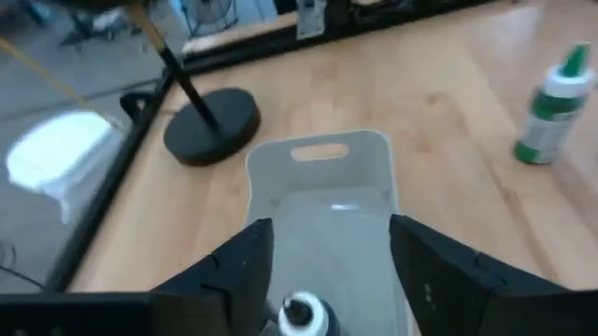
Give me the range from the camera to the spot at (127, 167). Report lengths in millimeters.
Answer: 476 mm
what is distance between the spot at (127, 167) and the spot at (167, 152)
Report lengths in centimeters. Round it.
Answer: 7 cm
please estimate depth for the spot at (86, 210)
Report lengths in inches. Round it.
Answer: 17 in
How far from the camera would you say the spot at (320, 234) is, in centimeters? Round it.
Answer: 31 cm
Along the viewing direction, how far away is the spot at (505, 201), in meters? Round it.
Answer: 0.28 m
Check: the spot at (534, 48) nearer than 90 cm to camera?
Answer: yes
